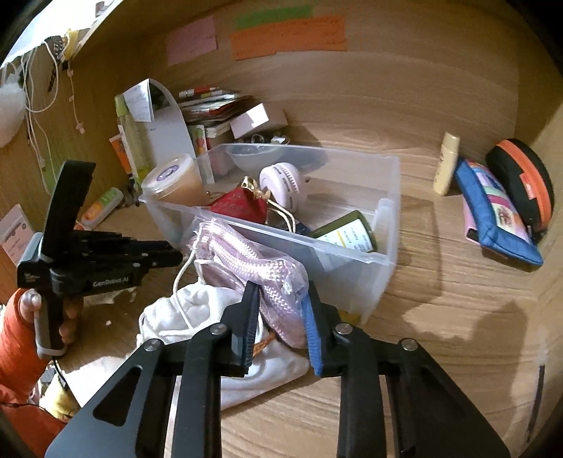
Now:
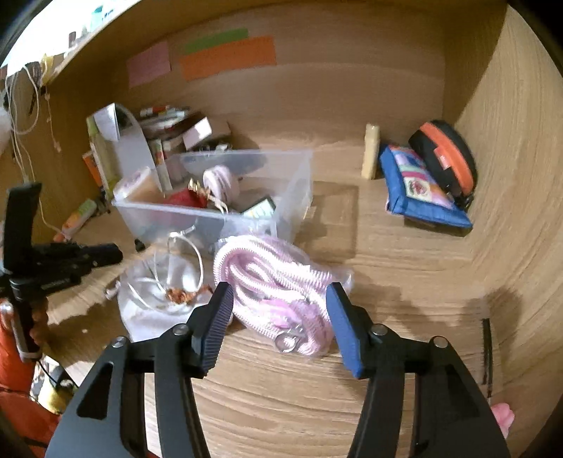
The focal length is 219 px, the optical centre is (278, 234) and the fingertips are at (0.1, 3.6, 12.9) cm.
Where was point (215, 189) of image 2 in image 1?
[279, 191]
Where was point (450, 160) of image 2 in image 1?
[535, 190]
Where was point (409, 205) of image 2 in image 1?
[499, 238]
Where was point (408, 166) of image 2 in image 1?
[491, 188]
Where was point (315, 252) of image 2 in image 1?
[400, 285]
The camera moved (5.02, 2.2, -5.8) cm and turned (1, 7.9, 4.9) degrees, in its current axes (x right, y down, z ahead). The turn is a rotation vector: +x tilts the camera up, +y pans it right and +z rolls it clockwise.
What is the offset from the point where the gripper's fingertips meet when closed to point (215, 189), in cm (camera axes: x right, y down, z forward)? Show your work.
Match in image 1: (279, 191)
Lens distortion: too large to triangulate
Estimated depth: about 28.3 cm
Right of the camera: about -8.4 cm
Down from the camera: about -6.2 cm
Offset = (right, down, depth) - fingertips = (-8.4, -6.2, 28.3) - (0.1, 3.6, 12.9) = (-8.5, -9.8, 15.4) cm
Between the fingers? no
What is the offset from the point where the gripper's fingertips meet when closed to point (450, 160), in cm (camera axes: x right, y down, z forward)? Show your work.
Match in image 1: (535, 190)
Lens distortion: too large to triangulate
Estimated depth: about 19.9 cm
Right of the camera: about 21.6 cm
Down from the camera: about -9.3 cm
Offset = (right, down, depth) - fingertips = (21.6, -9.3, 19.9) - (0.1, 3.6, 12.9) = (21.5, -12.9, 7.0) cm
Between the fingers? no
